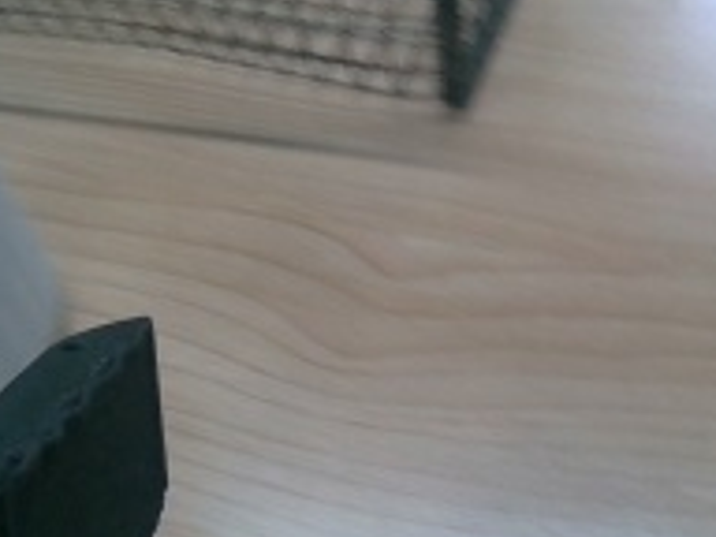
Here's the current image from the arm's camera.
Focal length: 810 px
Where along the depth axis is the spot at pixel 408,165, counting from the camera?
227 millimeters
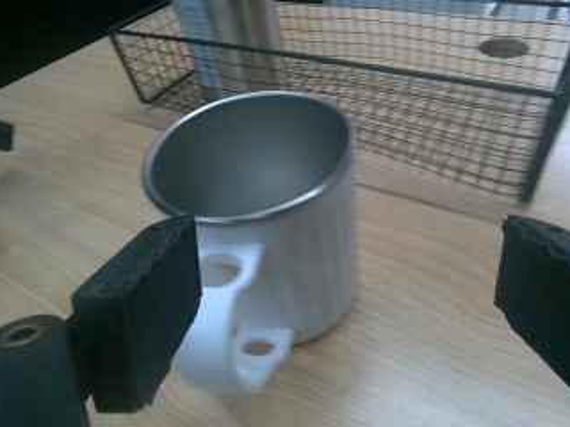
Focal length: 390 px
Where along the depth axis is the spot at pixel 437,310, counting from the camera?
201 millimeters
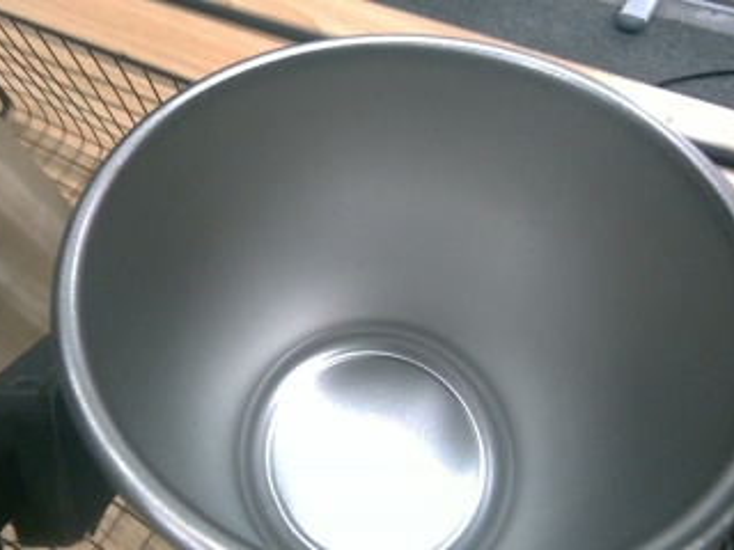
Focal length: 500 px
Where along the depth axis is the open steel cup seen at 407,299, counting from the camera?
134 millimeters
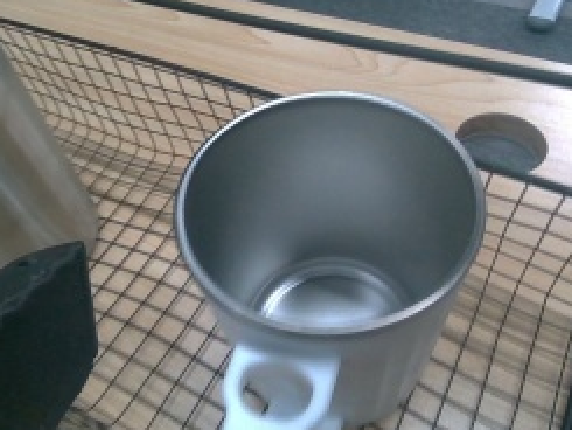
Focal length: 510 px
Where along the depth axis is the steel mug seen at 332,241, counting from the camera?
220 millimeters
